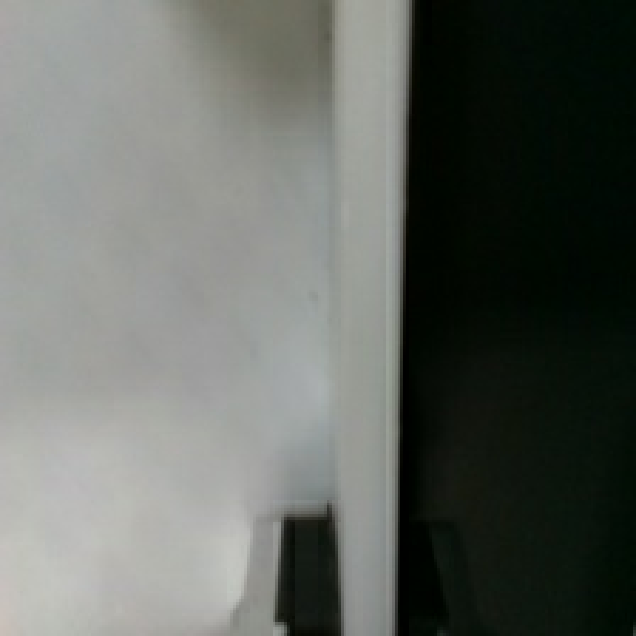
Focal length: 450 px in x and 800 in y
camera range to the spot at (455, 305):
8.6 centimeters
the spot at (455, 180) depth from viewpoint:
8.1 centimeters
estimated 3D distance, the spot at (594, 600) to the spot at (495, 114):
6.7 centimeters
